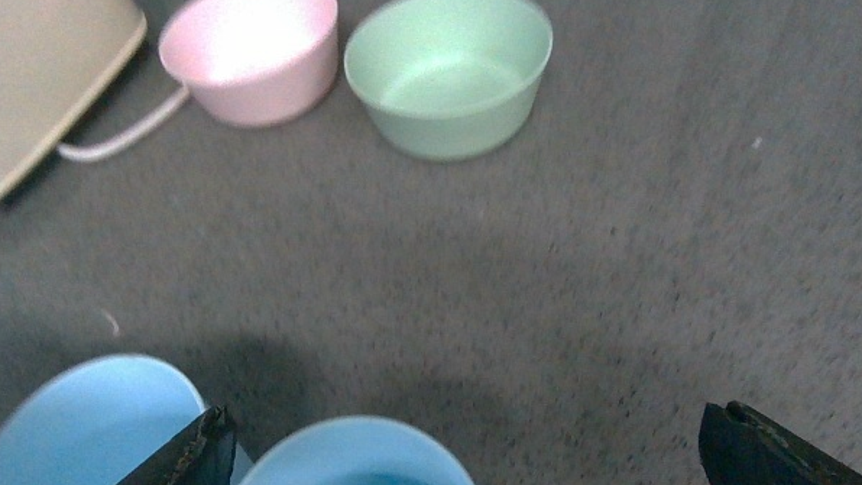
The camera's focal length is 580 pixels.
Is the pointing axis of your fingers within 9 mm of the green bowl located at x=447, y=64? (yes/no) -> No.
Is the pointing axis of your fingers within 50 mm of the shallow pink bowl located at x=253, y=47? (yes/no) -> No.
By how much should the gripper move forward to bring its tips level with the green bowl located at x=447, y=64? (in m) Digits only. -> 0.334
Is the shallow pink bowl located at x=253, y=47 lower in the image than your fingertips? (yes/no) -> No.
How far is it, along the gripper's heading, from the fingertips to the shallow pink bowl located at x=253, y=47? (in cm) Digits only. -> 38.1
